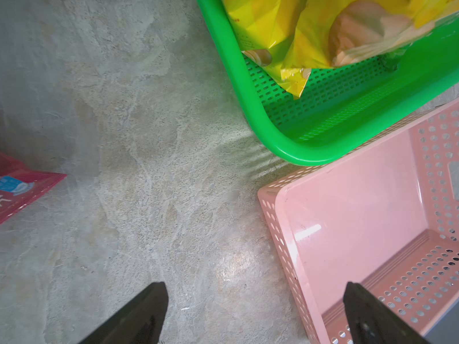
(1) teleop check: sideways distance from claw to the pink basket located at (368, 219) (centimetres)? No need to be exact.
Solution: right by 18 centimetres
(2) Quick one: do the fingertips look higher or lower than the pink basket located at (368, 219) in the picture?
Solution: lower
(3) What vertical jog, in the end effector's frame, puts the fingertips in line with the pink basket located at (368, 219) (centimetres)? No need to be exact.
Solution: down by 11 centimetres
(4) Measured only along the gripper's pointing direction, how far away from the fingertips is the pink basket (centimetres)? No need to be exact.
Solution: 19 centimetres
